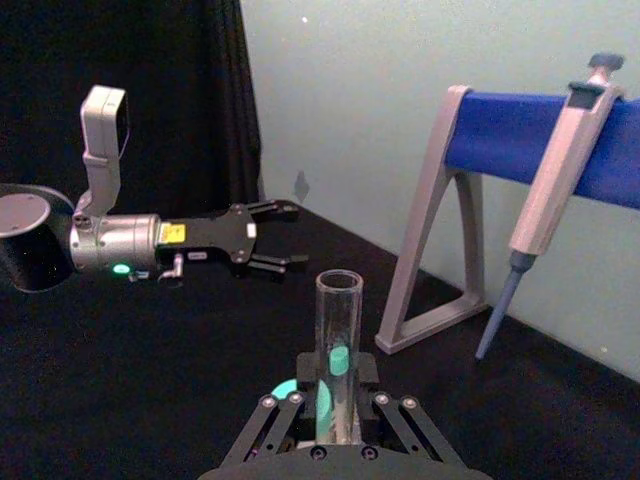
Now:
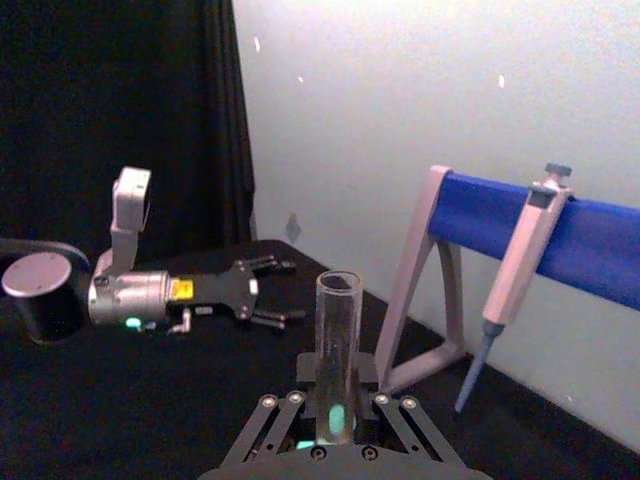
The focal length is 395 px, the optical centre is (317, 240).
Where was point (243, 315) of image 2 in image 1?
[239, 259]
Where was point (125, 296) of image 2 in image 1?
[110, 239]
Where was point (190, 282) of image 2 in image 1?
[182, 226]
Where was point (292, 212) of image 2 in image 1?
[300, 170]
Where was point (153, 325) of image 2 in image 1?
[146, 274]
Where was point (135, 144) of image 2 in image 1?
[134, 99]
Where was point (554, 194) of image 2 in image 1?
[601, 91]
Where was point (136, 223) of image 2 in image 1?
[111, 149]
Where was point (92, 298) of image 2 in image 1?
[74, 241]
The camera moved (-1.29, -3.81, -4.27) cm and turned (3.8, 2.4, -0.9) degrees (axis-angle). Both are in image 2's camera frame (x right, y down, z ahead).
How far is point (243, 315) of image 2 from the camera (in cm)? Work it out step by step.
Match in image 1: (239, 259)
Lens distortion: small
Without the rotation = (239, 259) rotated by (-3.8, -2.4, 0.9) degrees = (221, 284)
Shift in y = 284 − 315 = -31 px
Pixels from centre = 284 − 240 = 44 px
Depth = (focal length × move down − pixels from centre × move ahead) / shift = (395 × (-3.81) − 44 × (-4.27)) / (-31) = (-1504.95 − (-187.88)) / (-31) = -1317.07 / (-31) = 42.5 cm
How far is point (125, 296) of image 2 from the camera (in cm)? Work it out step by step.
Match in image 1: (110, 239)
Lens distortion: small
Without the rotation = (110, 239) rotated by (-3.8, -2.4, 0.9) degrees = (88, 262)
Shift in x = 88 − 125 = -37 px
Pixels from centre = 88 − 317 = -229 px
Depth = (focal length × move right − pixels from centre × move ahead) / shift = (395 × (-1.29) − (-229) × (-4.27)) / (-37) = (-509.55 − 977.83) / (-37) = -1487.38 / (-37) = 40.2 cm
